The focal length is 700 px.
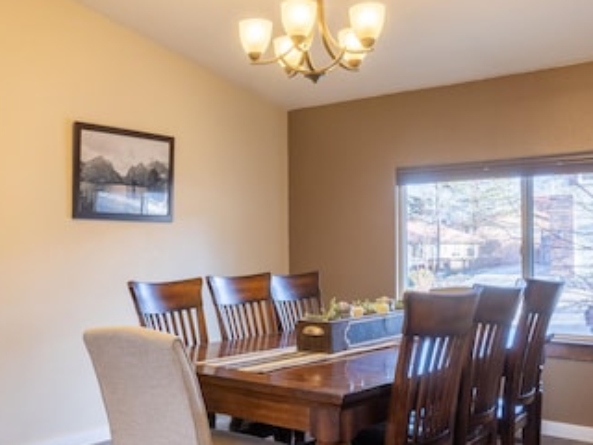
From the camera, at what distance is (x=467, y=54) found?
14.0ft

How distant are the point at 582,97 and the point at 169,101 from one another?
8.02ft

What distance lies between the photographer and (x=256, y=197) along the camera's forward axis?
5.14 m

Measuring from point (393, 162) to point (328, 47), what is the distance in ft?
7.68

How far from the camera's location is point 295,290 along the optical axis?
3.64 m

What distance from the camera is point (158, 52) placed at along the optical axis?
437 centimetres

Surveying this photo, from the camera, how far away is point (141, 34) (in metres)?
4.24

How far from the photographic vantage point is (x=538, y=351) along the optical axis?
3180 millimetres

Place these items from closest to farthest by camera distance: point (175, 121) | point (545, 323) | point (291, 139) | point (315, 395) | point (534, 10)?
point (315, 395), point (545, 323), point (534, 10), point (175, 121), point (291, 139)

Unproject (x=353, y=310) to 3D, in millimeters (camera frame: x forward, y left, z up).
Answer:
(2967, -230, -370)

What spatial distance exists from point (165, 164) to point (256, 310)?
137 cm

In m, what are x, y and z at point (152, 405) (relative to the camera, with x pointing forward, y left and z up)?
(2.01, 0.42, -0.54)

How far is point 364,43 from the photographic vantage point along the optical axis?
106 inches

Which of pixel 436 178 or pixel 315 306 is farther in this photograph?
pixel 436 178

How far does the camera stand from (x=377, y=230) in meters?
5.01

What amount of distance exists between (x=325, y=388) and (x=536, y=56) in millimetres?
2900

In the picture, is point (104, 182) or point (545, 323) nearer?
point (545, 323)

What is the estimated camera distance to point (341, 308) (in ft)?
9.68

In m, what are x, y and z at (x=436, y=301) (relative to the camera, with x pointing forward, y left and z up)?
(2.13, -0.41, -0.24)

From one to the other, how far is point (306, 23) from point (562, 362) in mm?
2828

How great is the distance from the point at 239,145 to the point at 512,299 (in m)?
2.85

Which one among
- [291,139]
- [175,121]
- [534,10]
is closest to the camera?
[534,10]

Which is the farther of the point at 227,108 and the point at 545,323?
the point at 227,108
